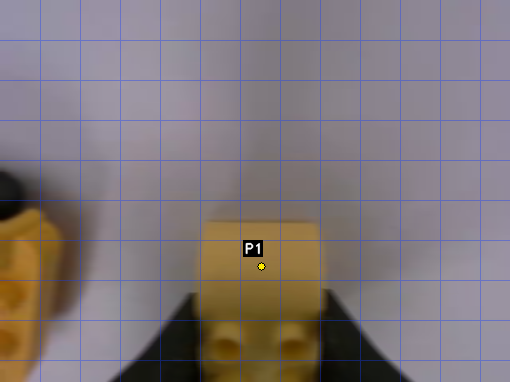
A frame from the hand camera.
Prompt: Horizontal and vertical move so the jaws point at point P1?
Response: 0.1 cm right and 2.3 cm up

